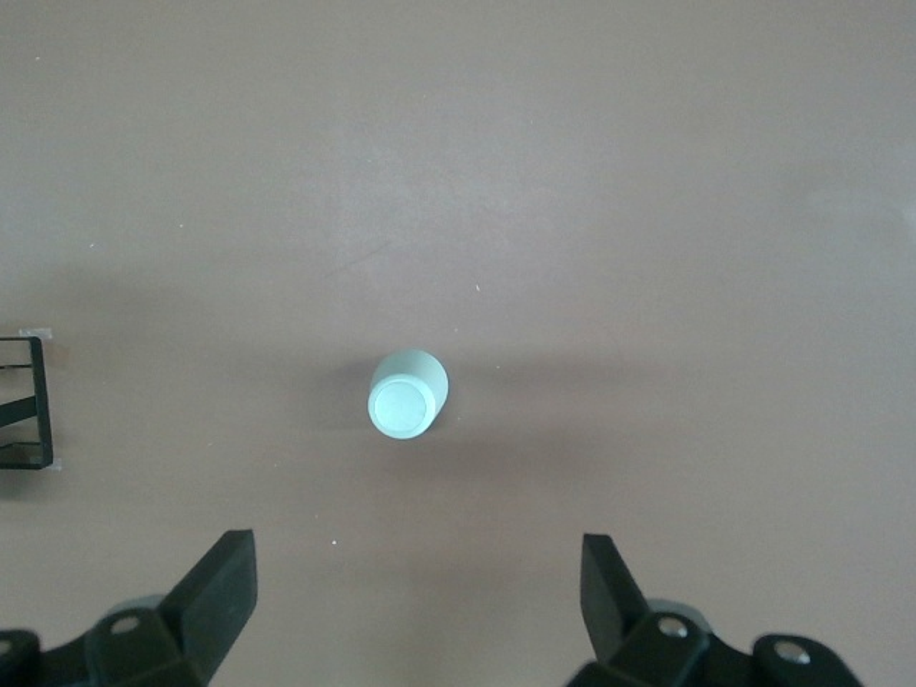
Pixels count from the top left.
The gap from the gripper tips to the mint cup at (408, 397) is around 29.6 centimetres.
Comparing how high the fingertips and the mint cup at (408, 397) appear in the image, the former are lower.
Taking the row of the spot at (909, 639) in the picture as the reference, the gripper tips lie above it.
